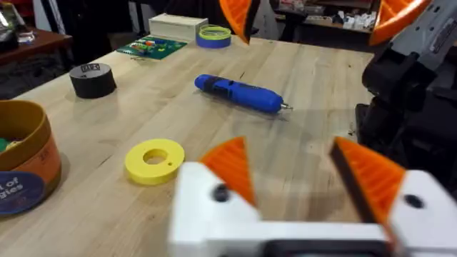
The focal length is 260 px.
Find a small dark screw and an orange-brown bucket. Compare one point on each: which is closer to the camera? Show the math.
Small dark screw: at (218, 192), depth ≈ 11.0 cm
Orange-brown bucket: at (31, 167), depth ≈ 31.0 cm
Comparison: 11.0 < 31.0
Closer to the camera: small dark screw
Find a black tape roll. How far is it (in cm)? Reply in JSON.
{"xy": [93, 79], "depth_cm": 55.6}
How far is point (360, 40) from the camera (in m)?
1.734
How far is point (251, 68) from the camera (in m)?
0.728
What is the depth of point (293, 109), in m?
0.558
